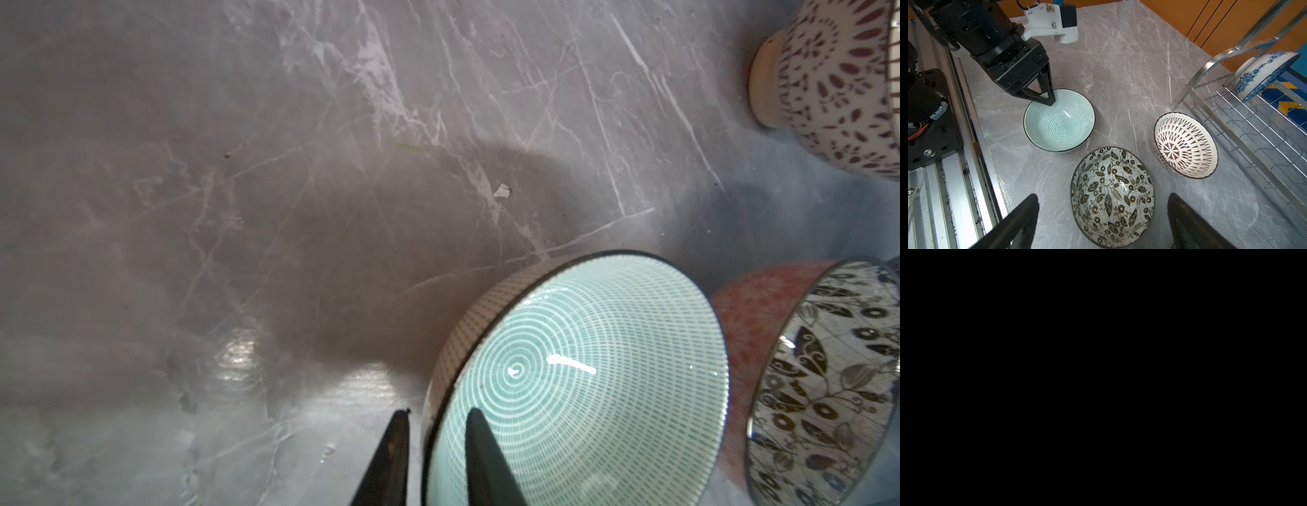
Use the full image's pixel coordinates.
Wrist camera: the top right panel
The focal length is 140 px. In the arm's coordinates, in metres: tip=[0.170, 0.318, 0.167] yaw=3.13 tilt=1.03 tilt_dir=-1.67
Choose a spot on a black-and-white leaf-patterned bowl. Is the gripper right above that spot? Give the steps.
Black-and-white leaf-patterned bowl: pixel (1109, 172)
Going straight down, the gripper lands at: (1090, 209)
Gap right in the picture ≈ 0.029 m
Gap up in the picture ≈ 0.053 m
Picture right, in the arm's axes = (cos(yaw), sin(yaw)) = (cos(3.13), sin(3.13)) = (-1.000, 0.012)
Picture up, in the arm's axes = (-sin(yaw), cos(yaw)) = (-0.012, -1.000)
Move = gap right × picture right + gap up × picture up = 0.029 × (-1.000, 0.012) + 0.053 × (-0.012, -1.000) = (-0.030, -0.053) m
Target = tip + move = (0.170, 0.318) + (-0.030, -0.053) = (0.140, 0.265) m
Length of the move = √((-0.030)² + (-0.053)²) = 0.061 m
Lined up (within 0.02 m)? 0.061 ≥ 0.02, so no
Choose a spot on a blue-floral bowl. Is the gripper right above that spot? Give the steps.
Blue-floral bowl: pixel (1264, 75)
Going straight down, the gripper lands at: (1090, 209)
Gap right in the picture ≈ 0.337 m
Gap up in the picture ≈ 0.223 m
Picture right, in the arm's axes = (cos(yaw), sin(yaw)) = (cos(3.13), sin(3.13)) = (-1.000, 0.012)
Picture up, in the arm's axes = (-sin(yaw), cos(yaw)) = (-0.012, -1.000)
Move = gap right × picture right + gap up × picture up = 0.337 × (-1.000, 0.012) + 0.223 × (-0.012, -1.000) = (-0.340, -0.219) m
Target = tip + move = (0.170, 0.318) + (-0.340, -0.219) = (-0.170, 0.099) m
Length of the move = √((-0.340)² + (-0.219)²) = 0.404 m
Lined up (within 0.02 m)? 0.404 ≥ 0.02, so no
